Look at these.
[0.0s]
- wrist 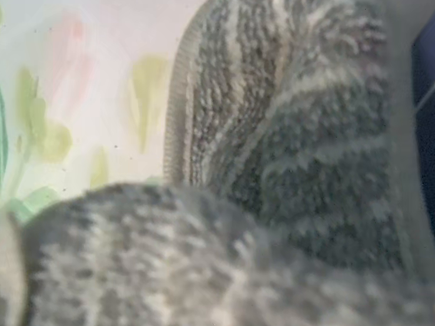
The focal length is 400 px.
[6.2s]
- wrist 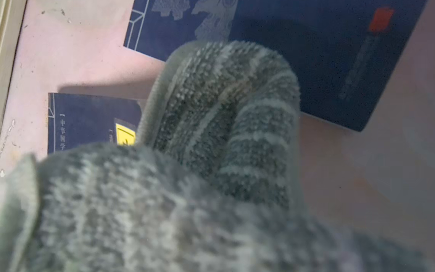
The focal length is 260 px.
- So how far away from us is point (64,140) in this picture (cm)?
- Close to 18 cm.
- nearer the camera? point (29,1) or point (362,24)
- Point (362,24) is in front.
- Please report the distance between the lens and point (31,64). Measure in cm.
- Maybe 19 cm.
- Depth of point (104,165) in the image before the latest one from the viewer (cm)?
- About 16 cm from the camera.
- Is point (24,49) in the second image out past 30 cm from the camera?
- no
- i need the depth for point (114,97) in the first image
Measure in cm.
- Close to 15 cm.
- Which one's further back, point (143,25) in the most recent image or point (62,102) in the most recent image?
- Farther: point (62,102) in the most recent image
